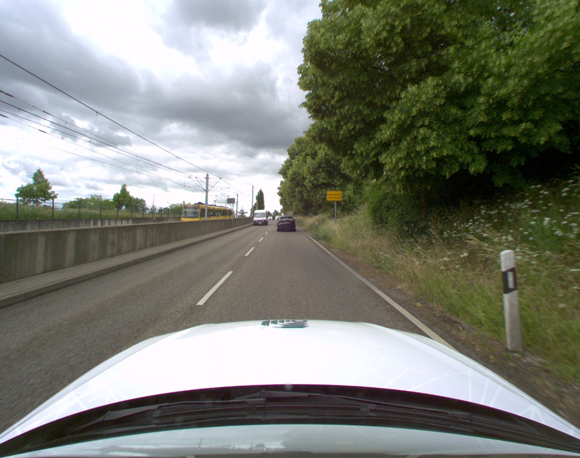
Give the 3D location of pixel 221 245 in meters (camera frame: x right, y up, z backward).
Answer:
(-3.61, -0.83, -14.93)

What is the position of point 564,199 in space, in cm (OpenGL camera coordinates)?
(669, 73, -710)

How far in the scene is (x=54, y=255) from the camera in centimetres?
710

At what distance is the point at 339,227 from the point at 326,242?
4.45 ft

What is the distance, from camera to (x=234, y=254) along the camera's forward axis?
11.2 meters

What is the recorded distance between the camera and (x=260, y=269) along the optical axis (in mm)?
8106

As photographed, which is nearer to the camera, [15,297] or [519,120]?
[15,297]

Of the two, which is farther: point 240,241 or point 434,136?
point 240,241

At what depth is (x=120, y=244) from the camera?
1007cm

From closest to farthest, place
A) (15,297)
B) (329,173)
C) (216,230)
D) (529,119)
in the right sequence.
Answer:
(15,297) < (529,119) < (329,173) < (216,230)

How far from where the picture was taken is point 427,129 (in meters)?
6.63

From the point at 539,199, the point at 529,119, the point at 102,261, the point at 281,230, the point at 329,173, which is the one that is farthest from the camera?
the point at 281,230

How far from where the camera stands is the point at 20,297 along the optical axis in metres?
5.18

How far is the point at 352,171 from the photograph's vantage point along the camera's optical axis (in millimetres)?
9428

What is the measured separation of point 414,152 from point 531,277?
3.53m

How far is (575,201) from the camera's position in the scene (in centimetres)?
665

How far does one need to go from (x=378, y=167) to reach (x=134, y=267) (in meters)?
8.11

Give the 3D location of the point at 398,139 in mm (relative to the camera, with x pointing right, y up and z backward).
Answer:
(2782, 2274, -7265)

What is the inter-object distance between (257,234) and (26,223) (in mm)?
14259

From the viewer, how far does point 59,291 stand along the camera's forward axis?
581 centimetres

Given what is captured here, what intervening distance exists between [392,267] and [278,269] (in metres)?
2.99

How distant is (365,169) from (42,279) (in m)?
8.99

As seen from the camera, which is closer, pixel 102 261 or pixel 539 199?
pixel 539 199
